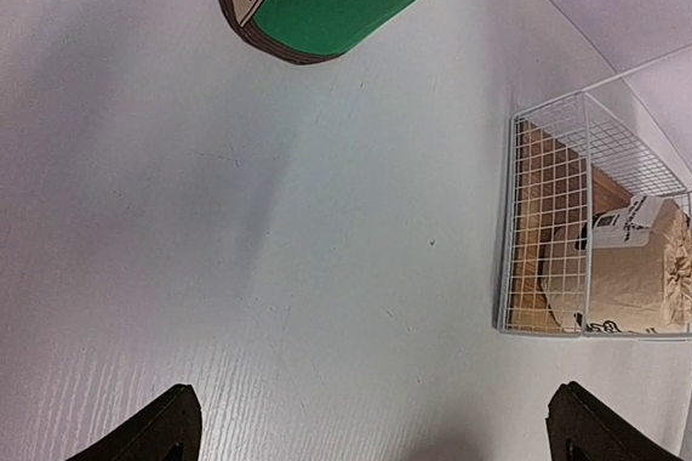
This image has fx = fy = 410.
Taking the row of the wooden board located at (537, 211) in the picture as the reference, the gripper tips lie below it.
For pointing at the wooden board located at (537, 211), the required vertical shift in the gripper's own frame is down.
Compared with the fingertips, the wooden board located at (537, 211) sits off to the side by 5.6 in right.
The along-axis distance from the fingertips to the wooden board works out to 9.9 in.
